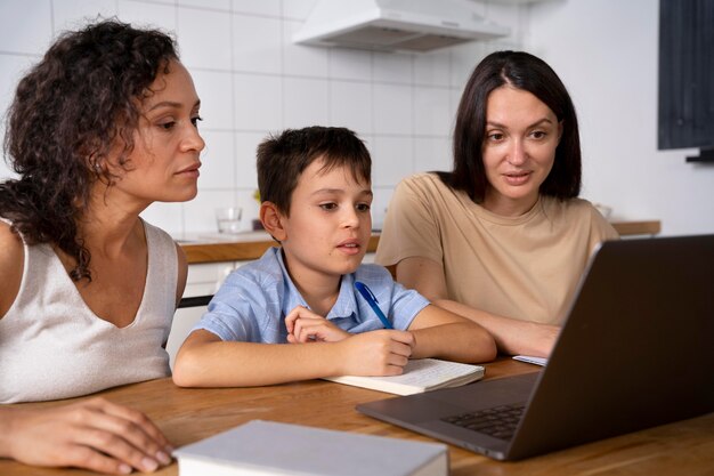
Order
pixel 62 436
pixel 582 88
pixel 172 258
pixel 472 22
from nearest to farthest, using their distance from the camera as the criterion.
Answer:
1. pixel 62 436
2. pixel 172 258
3. pixel 472 22
4. pixel 582 88

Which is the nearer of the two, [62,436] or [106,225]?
[62,436]

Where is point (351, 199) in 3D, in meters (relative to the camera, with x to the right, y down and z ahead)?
(-0.01, -0.06, 1.20)

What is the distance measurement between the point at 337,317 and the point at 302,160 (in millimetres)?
266

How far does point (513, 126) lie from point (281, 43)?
1.75 m

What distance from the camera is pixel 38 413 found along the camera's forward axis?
71cm

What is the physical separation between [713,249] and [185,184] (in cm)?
69

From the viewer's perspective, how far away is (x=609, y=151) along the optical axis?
3449 mm

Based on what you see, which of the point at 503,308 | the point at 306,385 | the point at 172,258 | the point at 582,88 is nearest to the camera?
the point at 306,385

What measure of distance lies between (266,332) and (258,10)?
6.87 feet

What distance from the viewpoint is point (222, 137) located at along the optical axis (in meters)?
2.85

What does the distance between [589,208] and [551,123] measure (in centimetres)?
28

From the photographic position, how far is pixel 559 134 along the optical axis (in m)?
1.58

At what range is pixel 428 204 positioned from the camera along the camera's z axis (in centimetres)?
158

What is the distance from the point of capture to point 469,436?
0.69 m

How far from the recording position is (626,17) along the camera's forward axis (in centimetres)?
334

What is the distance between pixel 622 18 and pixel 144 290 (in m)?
2.91

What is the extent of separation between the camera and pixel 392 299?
4.15 ft

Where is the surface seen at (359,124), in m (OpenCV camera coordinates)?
(0.01, -0.49, 3.22)

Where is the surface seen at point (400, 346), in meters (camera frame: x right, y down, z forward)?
(0.06, 0.14, 0.97)

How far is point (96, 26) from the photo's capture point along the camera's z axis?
1.07 meters

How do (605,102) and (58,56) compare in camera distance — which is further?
(605,102)

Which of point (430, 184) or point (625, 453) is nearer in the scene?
point (625, 453)
